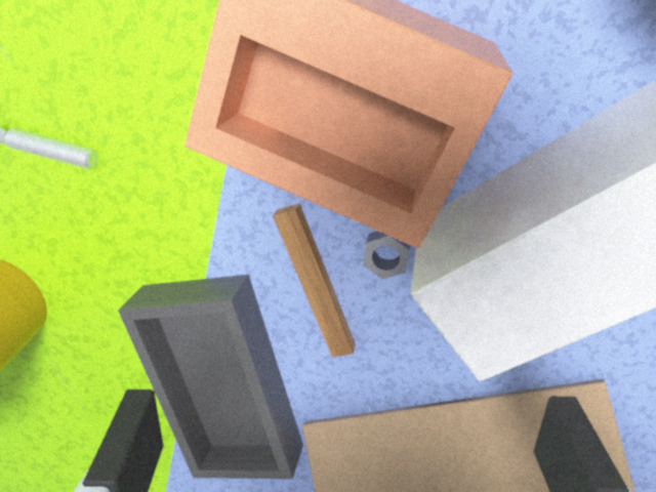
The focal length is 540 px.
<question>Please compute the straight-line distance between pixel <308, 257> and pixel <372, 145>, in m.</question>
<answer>about 0.07 m</answer>
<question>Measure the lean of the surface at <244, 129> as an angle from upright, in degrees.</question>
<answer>about 0 deg</answer>
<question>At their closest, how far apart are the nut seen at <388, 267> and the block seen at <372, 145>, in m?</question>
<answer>about 0.02 m</answer>
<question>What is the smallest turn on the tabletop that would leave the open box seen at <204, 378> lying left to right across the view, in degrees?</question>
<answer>about 77 deg</answer>
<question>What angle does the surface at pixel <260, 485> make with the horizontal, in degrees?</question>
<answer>about 0 deg</answer>
